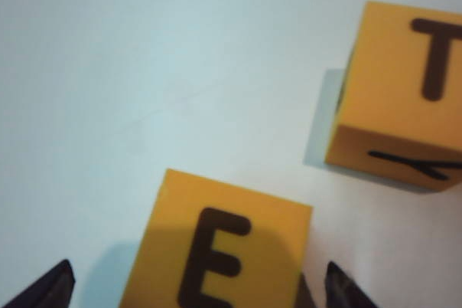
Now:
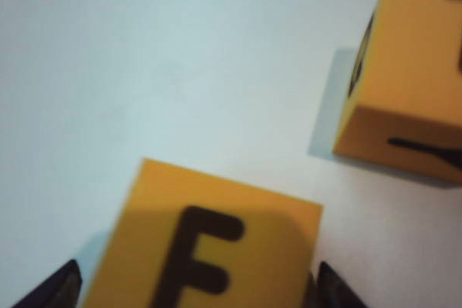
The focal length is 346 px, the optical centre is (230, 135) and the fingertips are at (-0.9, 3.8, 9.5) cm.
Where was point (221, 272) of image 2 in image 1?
[234, 260]
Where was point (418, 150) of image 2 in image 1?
[394, 161]
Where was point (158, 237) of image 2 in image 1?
[183, 233]
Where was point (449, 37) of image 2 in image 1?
[414, 66]
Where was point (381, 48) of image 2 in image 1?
[359, 77]
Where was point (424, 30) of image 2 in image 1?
[395, 60]
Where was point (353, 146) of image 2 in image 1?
[340, 157]
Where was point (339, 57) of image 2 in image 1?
[329, 76]
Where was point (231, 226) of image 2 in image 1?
[241, 223]
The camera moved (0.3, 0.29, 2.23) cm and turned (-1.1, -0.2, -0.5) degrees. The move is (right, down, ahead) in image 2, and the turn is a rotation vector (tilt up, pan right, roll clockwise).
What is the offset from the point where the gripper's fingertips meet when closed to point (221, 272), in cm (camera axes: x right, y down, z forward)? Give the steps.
Same point in image 1: (234, 260)
Lens distortion: small
Without the rotation = (234, 260) rotated by (1.1, 0.2, 0.5) degrees = (234, 253)
Shift in y = 253 - 272 = -19 px
Pixels from centre = 253 - 135 = 118 px
Depth = (focal length × move down - pixels from centre × move ahead) / shift = (346 × 0.29 - 118 × 2.23) / (-19) = (100.34 - 263.14) / (-19) = -162.8 / (-19) = 8.6 cm
Right of the camera = (x - centre x) × depth / focal length = (221 - 230) × 8.6 / 346 = -0.2 cm
Down from the camera = (y - centre y) × depth / focal length = (272 - 135) × 8.6 / 346 = 3.4 cm
Offset = (right, down, depth) - fingertips = (-0.2, 3.4, 8.6) - (-0.9, 3.8, 9.5) = (0.7, -0.4, -0.9) cm
Would closing now pinch that exact spot? yes
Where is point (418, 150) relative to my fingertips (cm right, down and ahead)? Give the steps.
Same point in image 1: (394, 161)
Lens distortion: small
Without the rotation = (394, 161) rotated by (1.1, 0.2, 0.5) degrees = (395, 156)
Shift in x = 395 - 418 = -23 px
Pixels from centre = 395 - 230 = 165 px
Depth = (focal length × move right - pixels from centre × move ahead) / shift = (346 × 0.3 - 165 × 2.23) / (-23) = (103.8 - 367.95) / (-23) = -264.15 / (-23) = 11.5 cm
Right of the camera = (x - centre x) × depth / focal length = (418 - 230) × 11.5 / 346 = 6.2 cm
Down from the camera = (y - centre y) × depth / focal length = (150 - 135) × 11.5 / 346 = 0.5 cm
Offset = (right, down, depth) - fingertips = (6.2, 0.5, 11.5) - (-0.9, 3.8, 9.5) = (7.1, -3.3, 2.0) cm
Would closing now pinch that exact spot? no
